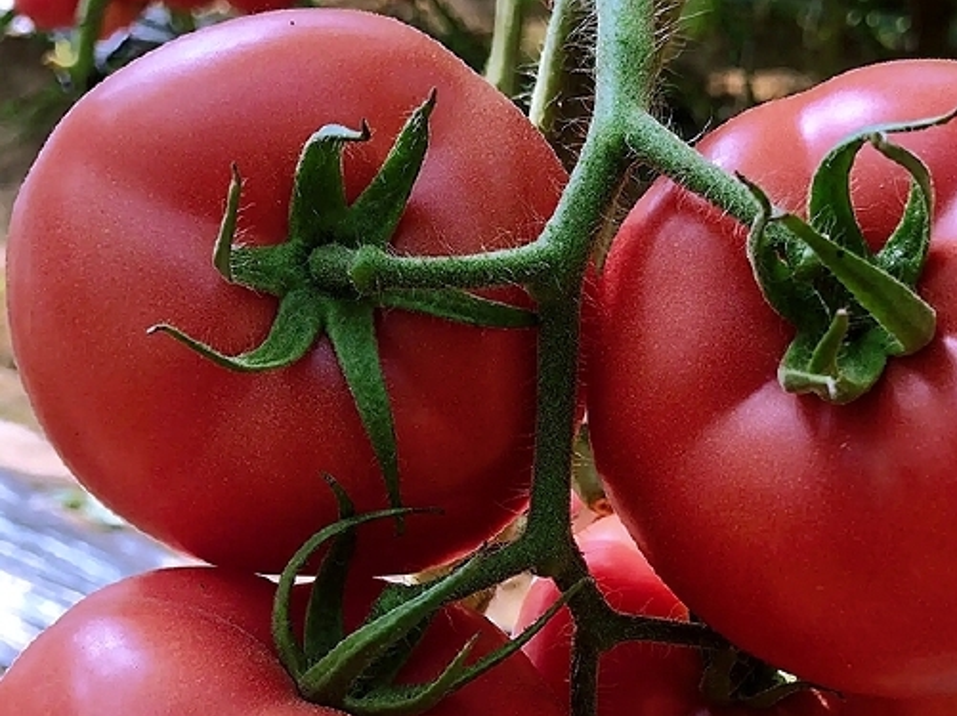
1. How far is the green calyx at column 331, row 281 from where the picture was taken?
Roughly 12.2in
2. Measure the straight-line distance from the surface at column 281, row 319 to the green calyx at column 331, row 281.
Roughly 0.3in
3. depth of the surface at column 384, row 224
Roughly 12.3in
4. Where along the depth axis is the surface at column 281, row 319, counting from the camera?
Roughly 12.3in
